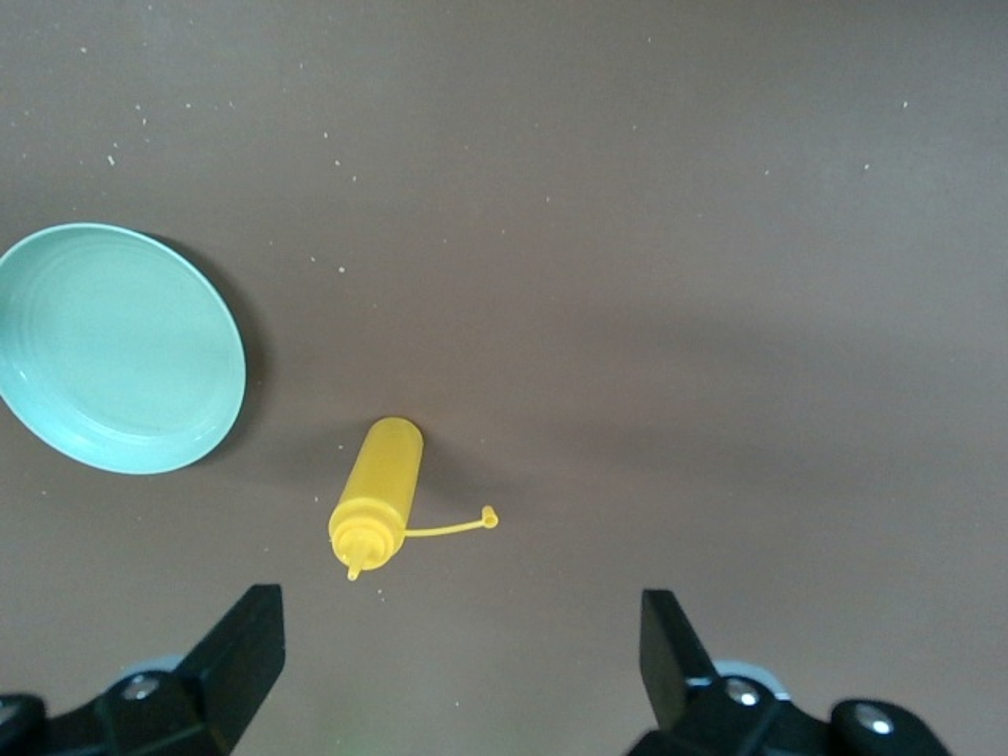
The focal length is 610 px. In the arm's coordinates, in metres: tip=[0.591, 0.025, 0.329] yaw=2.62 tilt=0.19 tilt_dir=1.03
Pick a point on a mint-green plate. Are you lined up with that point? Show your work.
Mint-green plate: at (118, 348)
Going straight down, the gripper lands at: (491, 329)
Error right in the image ≈ -0.297 m
Error up in the image ≈ -0.013 m
Image right, in the arm's axes = (cos(yaw), sin(yaw)) = (cos(2.62), sin(2.62)) = (-0.867, 0.498)
Image up, in the arm's axes = (-sin(yaw), cos(yaw)) = (-0.498, -0.867)
Move = error right × image right + error up × image up = -0.297 × (-0.867, 0.498) + (-0.013) × (-0.498, -0.867) = (0.264, -0.137) m
Goal = tip + move = (0.591, 0.025) + (0.264, -0.137) = (0.855, -0.112) m
Distance to move = √(0.264² + (-0.137)²) = 0.297 m
Lined up (within 0.02 m)? 0.297 ≥ 0.02, so no
